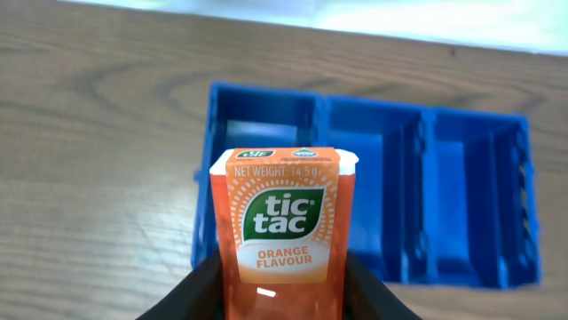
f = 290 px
I want to know how far point 372,88 is from the camera. Answer in a sentence.
=> The estimated depth of point 372,88 from the camera is 35.1 centimetres.
How much distance lies between point 372,88 and point 100,77, point to point? Answer in a sentence.
=> Taking depth into account, point 372,88 and point 100,77 are 31.7 centimetres apart.
Looking at this photo, is point 511,61 or point 130,250 farther from where the picture was taken? Answer in a sentence.
=> Comparing point 511,61 with point 130,250, the object at greater depth is point 511,61.
Camera-to-point 100,77 range? Answer in a sentence.
=> From the look of it, point 100,77 is 32.3 centimetres from the camera.
